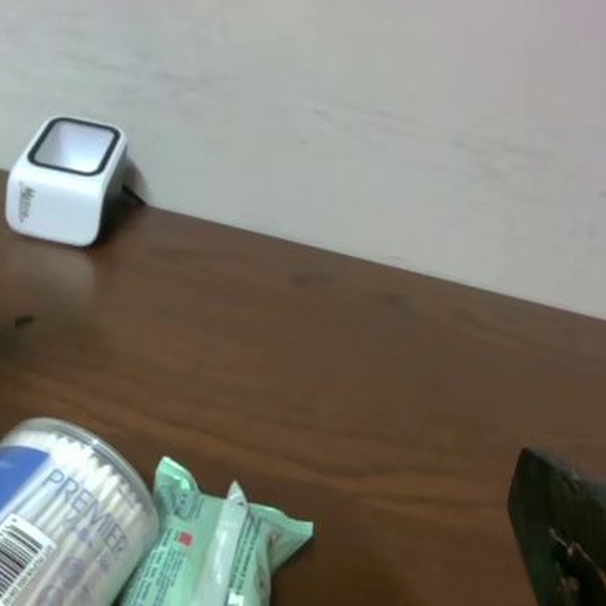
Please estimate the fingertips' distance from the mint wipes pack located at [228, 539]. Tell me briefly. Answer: 16.2 cm away.
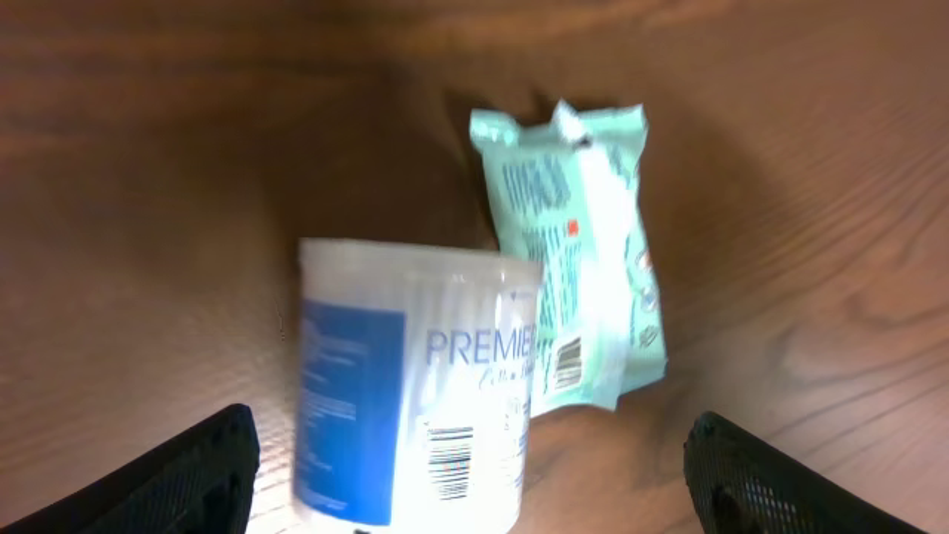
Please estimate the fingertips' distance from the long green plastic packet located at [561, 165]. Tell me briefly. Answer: 12.1 cm away.
